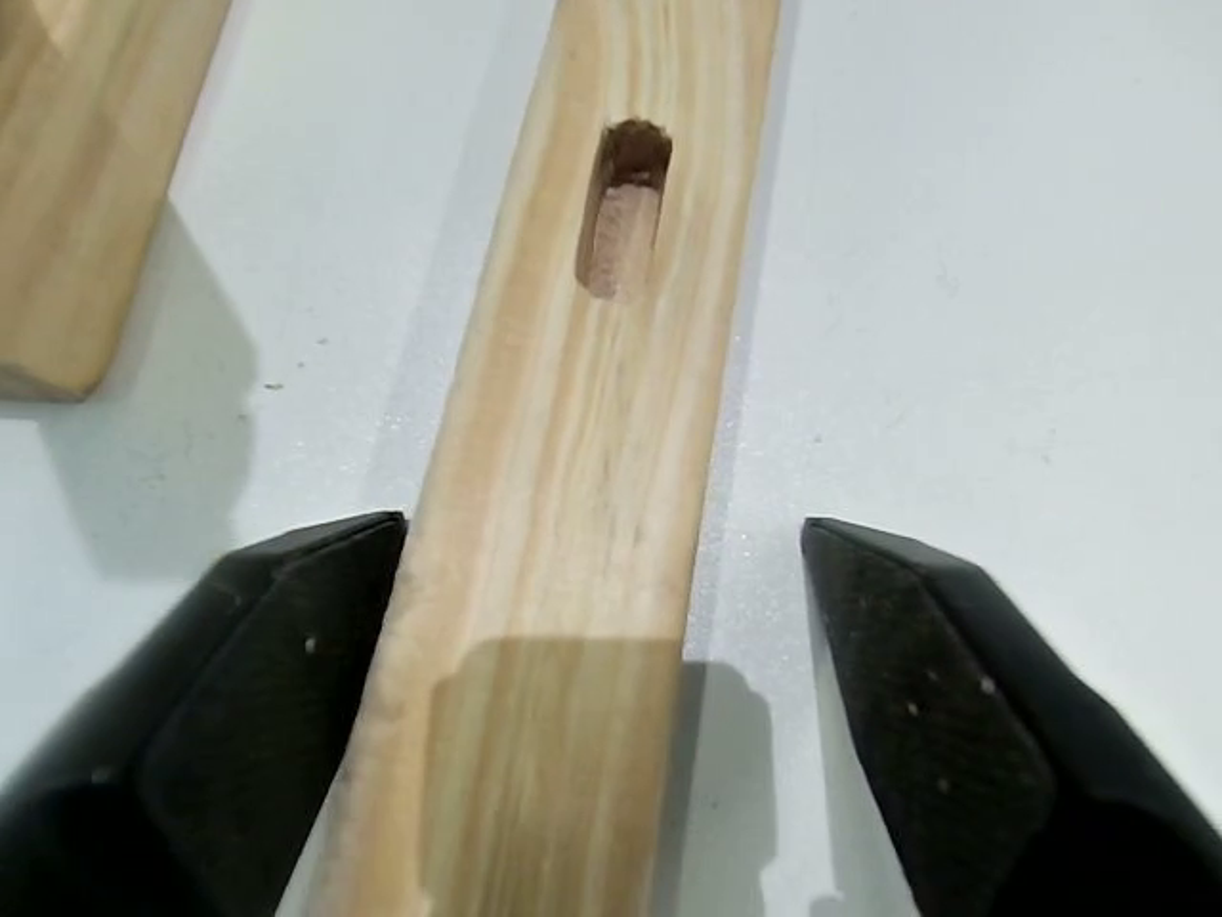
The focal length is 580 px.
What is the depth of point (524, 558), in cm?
7.7
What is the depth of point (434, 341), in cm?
11.1
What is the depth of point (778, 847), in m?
0.089
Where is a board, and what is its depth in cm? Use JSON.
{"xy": [503, 778], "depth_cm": 7.0}
